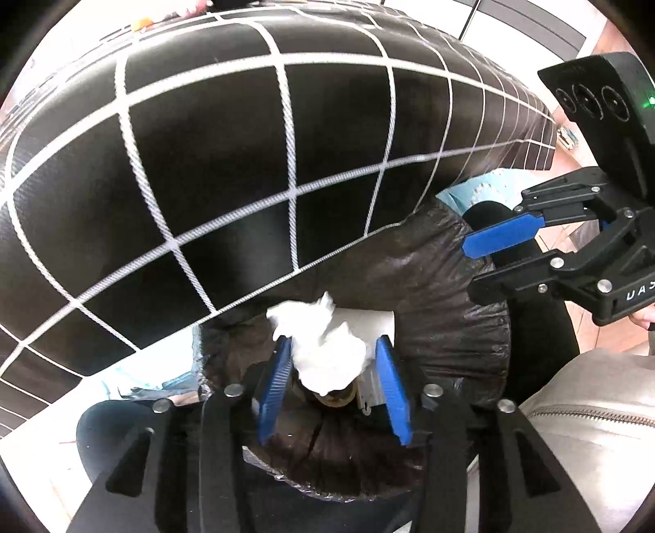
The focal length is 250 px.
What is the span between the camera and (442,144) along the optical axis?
0.118 m

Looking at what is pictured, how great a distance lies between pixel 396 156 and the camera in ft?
0.344

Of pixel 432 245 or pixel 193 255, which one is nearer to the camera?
pixel 193 255

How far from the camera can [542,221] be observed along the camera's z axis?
0.110 meters

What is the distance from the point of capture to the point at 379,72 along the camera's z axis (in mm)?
70

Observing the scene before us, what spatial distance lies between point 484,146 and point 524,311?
0.178 metres

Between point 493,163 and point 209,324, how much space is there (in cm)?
28.6

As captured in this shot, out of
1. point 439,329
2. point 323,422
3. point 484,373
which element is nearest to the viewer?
point 484,373

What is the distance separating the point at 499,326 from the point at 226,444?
0.672 ft

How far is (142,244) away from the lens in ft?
0.203

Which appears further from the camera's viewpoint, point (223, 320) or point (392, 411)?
point (223, 320)

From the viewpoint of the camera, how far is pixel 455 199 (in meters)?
0.430

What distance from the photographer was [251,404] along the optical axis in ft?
0.232

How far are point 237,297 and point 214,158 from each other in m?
0.071

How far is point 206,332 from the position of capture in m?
0.116

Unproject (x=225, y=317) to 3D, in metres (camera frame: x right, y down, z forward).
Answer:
(-0.063, 0.022, 0.135)

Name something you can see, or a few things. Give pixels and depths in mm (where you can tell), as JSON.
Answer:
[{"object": "crumpled white tissue", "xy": [328, 357]}, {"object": "black trash bag", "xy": [434, 287], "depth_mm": 224}]

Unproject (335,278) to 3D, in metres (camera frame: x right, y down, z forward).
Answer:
(0.001, -0.002, 0.247)
